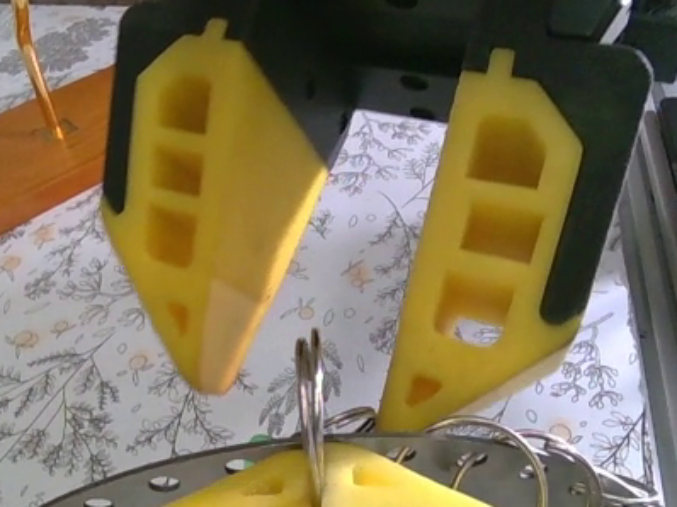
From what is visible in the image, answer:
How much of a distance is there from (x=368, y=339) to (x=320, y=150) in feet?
0.648

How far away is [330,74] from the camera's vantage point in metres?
0.146

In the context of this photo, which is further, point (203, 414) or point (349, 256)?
point (349, 256)

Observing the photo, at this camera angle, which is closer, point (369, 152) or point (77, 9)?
point (369, 152)

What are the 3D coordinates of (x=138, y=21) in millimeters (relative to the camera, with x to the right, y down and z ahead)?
(-36, -42, 116)

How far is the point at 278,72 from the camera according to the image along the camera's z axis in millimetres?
122

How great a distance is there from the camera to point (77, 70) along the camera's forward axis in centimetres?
58.1

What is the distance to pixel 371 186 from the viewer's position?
430 millimetres

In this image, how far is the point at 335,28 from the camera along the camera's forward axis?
0.135 m

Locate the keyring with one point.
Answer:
[310, 381]

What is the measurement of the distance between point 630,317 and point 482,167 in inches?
10.73

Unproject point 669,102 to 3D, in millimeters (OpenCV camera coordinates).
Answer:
(231, -106, 470)

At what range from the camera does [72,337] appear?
0.345 metres

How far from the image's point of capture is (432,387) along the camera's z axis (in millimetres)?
105

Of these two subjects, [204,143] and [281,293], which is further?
[281,293]

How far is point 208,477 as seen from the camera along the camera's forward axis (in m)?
0.093

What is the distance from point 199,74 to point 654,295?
0.311 m
